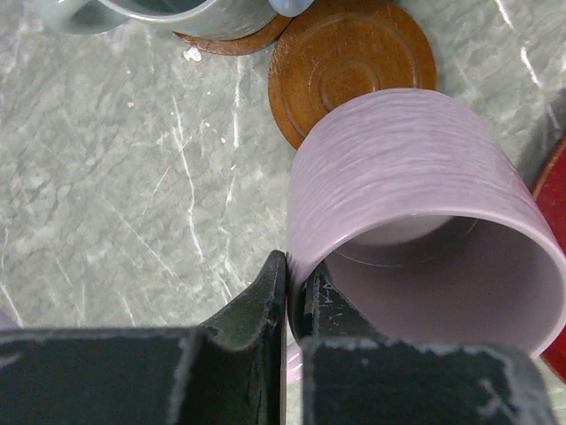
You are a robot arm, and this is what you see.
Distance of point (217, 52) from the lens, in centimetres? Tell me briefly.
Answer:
Looking through the camera, point (217, 52) is about 25.9 cm away.
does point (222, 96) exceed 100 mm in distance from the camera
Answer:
Yes.
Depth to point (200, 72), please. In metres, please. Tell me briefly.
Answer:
Seen from the camera, point (200, 72) lies at a depth of 0.275 m.
